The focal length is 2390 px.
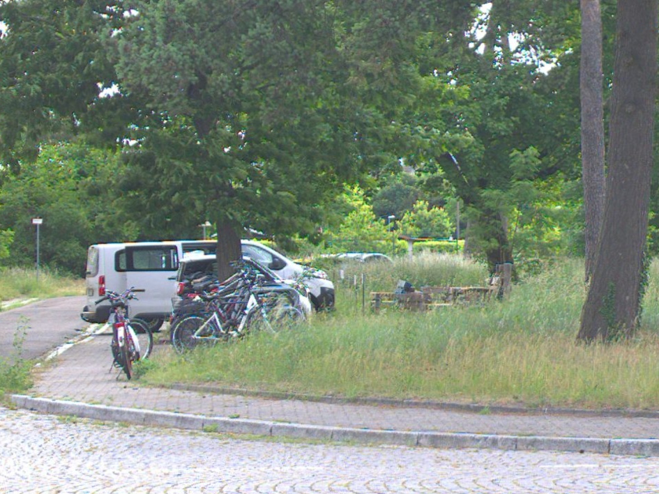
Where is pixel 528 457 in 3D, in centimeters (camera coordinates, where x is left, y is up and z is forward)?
(-146, -153, 1742)

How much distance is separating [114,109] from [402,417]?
2086 cm

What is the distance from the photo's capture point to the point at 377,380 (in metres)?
24.0

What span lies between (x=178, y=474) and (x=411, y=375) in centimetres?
784

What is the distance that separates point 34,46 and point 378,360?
16.3 metres

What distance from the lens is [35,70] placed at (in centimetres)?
3942

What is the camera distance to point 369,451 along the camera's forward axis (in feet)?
60.7

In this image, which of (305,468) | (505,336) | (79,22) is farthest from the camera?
(79,22)

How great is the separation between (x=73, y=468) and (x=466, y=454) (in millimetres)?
3088

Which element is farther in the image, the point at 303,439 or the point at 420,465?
the point at 303,439

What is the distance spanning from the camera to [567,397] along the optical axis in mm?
21284

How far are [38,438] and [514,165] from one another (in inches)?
1730

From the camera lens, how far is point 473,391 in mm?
22204

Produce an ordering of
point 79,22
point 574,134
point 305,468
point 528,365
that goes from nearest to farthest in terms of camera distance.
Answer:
point 305,468, point 528,365, point 79,22, point 574,134

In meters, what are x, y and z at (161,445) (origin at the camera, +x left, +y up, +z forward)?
(1.34, -1.58, 19.12)

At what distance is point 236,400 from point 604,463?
704cm

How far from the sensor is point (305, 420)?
21.1 m

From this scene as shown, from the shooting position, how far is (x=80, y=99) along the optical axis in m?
40.3

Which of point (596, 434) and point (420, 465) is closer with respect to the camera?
point (420, 465)

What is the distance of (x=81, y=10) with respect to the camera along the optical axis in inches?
1582

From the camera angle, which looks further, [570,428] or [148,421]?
[148,421]

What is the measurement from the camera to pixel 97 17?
3966 centimetres

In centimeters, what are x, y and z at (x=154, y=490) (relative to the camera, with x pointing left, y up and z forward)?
(109, -151, 1499)
